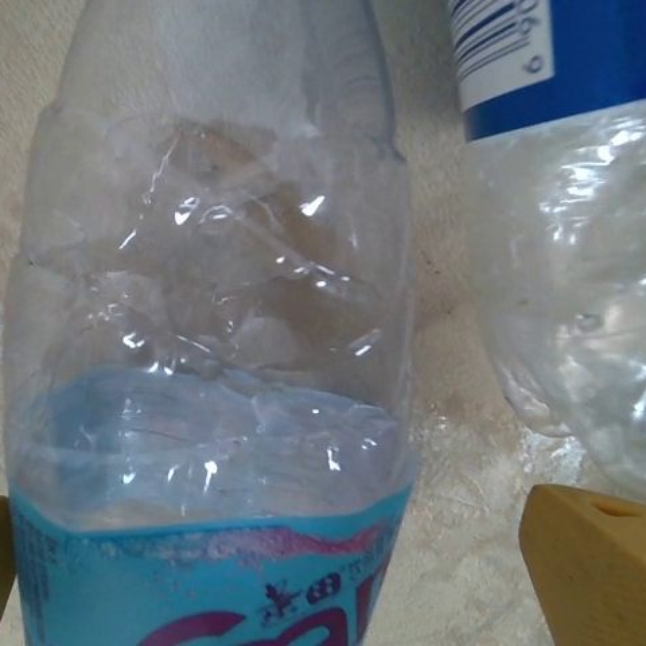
From the wrist cam's point of view, where is the dark blue label at column 629, row 51 relative to the gripper's aim, horizontally and vertically (centimeters)? Answer: 3.4 centimeters to the right, 7.3 centimeters up
How far laterally do the gripper fingers have to travel to be aligned with the cyan label at column 198, row 572 (centimeters)? Answer: 0.9 centimeters to the left
depth of the dark blue label at column 629, row 51
In centimeters, please. Answer: 4.9 centimeters
